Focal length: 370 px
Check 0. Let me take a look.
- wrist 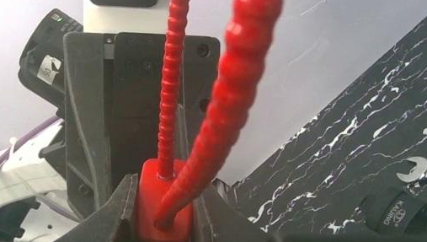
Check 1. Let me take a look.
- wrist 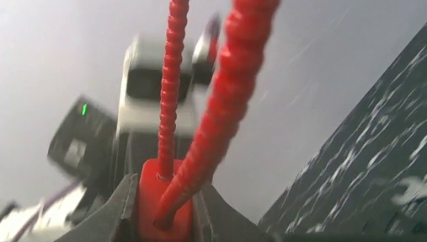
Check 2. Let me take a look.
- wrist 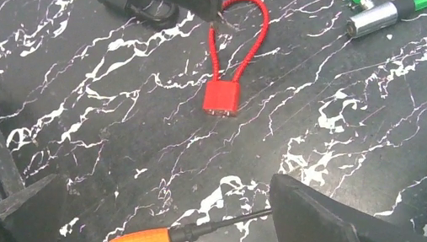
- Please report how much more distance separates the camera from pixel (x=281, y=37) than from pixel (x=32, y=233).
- 28.9 cm
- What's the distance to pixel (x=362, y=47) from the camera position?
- 37.6 cm
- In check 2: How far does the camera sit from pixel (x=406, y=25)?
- 37.4 cm
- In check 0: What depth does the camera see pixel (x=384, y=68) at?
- 64.4 cm
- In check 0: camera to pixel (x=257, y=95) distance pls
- 75.2 cm
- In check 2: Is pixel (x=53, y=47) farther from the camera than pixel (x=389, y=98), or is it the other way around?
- Pixel (x=53, y=47)
